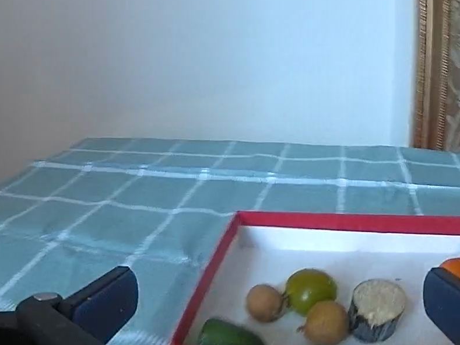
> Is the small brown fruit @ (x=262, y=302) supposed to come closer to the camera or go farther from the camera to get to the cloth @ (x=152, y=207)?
farther
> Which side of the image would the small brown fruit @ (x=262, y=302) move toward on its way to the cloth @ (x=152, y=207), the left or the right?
left
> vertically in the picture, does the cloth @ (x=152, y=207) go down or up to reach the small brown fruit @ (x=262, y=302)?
down
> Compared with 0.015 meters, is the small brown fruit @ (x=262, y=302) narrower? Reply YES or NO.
NO
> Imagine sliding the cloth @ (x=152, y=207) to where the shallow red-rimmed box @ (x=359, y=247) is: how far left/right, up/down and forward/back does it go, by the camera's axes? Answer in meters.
right 0.211 meters, down 0.025 meters and back 0.093 meters
